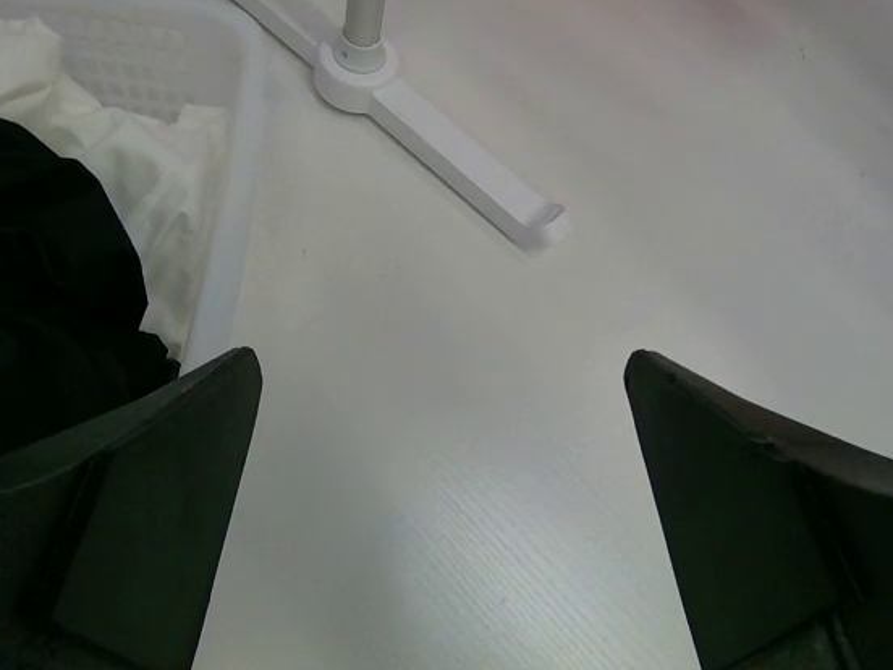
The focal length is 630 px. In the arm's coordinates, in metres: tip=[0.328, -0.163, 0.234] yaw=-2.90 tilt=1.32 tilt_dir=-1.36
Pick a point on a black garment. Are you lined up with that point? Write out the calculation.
Black garment: pixel (41, 298)
Where the gripper would land, going straight down: (390, 496)
Error right in the image ≈ -0.147 m
Error up in the image ≈ 0.053 m
Image right, in the arm's axes = (cos(yaw), sin(yaw)) = (cos(-2.90), sin(-2.90)) = (-0.971, -0.239)
Image up, in the arm's axes = (-sin(yaw), cos(yaw)) = (0.239, -0.971)
Move = error right · image right + error up · image up = -0.147 · (-0.971, -0.239) + 0.053 · (0.239, -0.971) = (0.155, -0.016) m
New position = tip + move = (0.328, -0.163) + (0.155, -0.016) = (0.483, -0.179) m
Length of the move = √(0.155² + (-0.016)²) = 0.156 m
Lined up (within 0.02 m)? 0.156 ≥ 0.02, so no
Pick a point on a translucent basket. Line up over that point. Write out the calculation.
Translucent basket: pixel (152, 54)
Where the gripper would land, going straight down: (390, 496)
Error right in the image ≈ -0.148 m
Error up in the image ≈ 0.217 m
Image right, in the arm's axes = (cos(yaw), sin(yaw)) = (cos(-2.90), sin(-2.90)) = (-0.971, -0.239)
Image up, in the arm's axes = (-sin(yaw), cos(yaw)) = (0.239, -0.971)
Move = error right · image right + error up · image up = -0.148 · (-0.971, -0.239) + 0.217 · (0.239, -0.971) = (0.196, -0.175) m
New position = tip + move = (0.328, -0.163) + (0.196, -0.175) = (0.524, -0.338) m
Length of the move = √(0.196² + (-0.175)²) = 0.263 m
Lined up already (within 0.02 m)? 0.263 ≥ 0.02, so no
